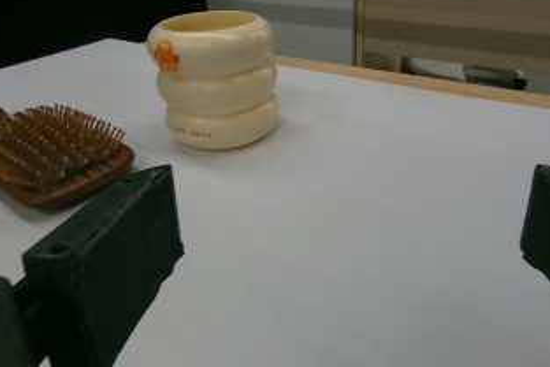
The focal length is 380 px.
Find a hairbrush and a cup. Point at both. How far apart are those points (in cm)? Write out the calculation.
Hairbrush: at (50, 151), depth ≈ 28.2 cm
Cup: at (213, 79), depth ≈ 29.7 cm
Offset in the image plane ≈ 13.1 cm
Depth offset = 29.7 - 28.2 = 1.5 cm
Straight-line distance = √(offset in the image plane² + depth offset²) = √(13.1² + 1.5²) = 13.2 cm
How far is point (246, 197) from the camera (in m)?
0.276
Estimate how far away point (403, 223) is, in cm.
24.8
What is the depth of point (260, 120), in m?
0.332
